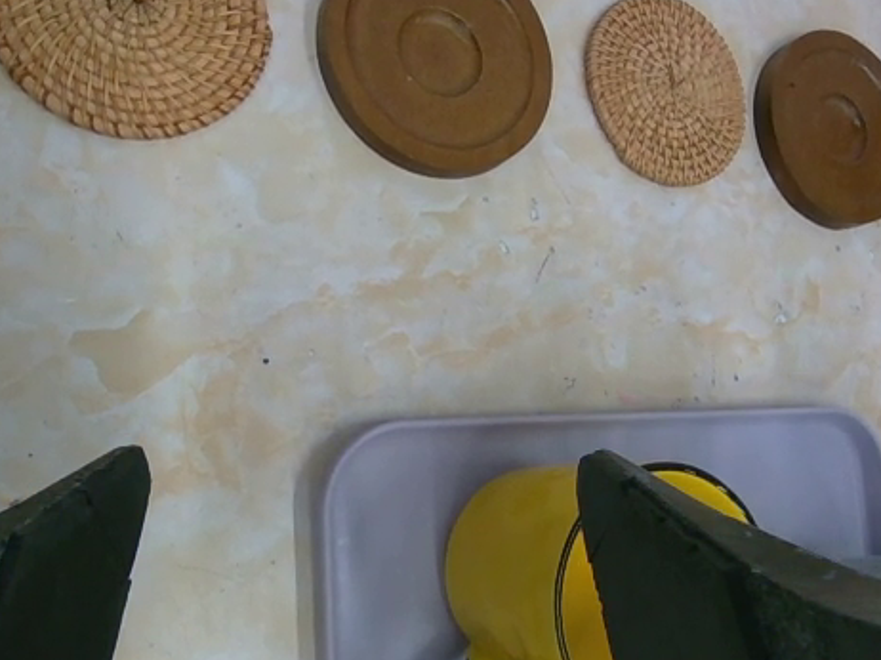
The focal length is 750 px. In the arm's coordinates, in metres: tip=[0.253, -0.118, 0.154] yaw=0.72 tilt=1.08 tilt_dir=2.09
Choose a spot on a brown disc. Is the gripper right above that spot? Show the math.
Brown disc: pixel (435, 58)
Going straight down, the gripper lands at: (239, 485)
Offset right in the picture ≈ 0.077 m
Offset up in the picture ≈ 0.184 m
Picture right, in the arm's axes = (cos(yaw), sin(yaw)) = (cos(0.72), sin(0.72)) = (0.752, 0.659)
Picture up, in the arm's axes = (-sin(yaw), cos(yaw)) = (-0.659, 0.752)
Move = offset right × picture right + offset up × picture up = 0.077 × (0.752, 0.659) + 0.184 × (-0.659, 0.752) = (-0.063, 0.189) m
New position = tip + move = (0.253, -0.118) + (-0.063, 0.189) = (0.190, 0.071) m
Length of the move = √((-0.063)² + 0.189²) = 0.199 m
Lined up (within 0.02 m)? 0.199 ≥ 0.02, so no
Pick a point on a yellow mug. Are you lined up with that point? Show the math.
Yellow mug: pixel (521, 580)
Going straight down, the gripper lands at: (239, 485)
Offset right in the picture ≈ 0.084 m
Offset up in the picture ≈ -0.032 m
Picture right, in the arm's axes = (cos(yaw), sin(yaw)) = (cos(0.72), sin(0.72)) = (0.752, 0.659)
Picture up, in the arm's axes = (-sin(yaw), cos(yaw)) = (-0.659, 0.752)
Move = offset right × picture right + offset up × picture up = 0.084 × (0.752, 0.659) + (-0.032) × (-0.659, 0.752) = (0.084, 0.031) m
New position = tip + move = (0.253, -0.118) + (0.084, 0.031) = (0.337, -0.087) m
Length of the move = √(0.084² + 0.031²) = 0.090 m
Lined up (within 0.02 m)? 0.090 ≥ 0.02, so no
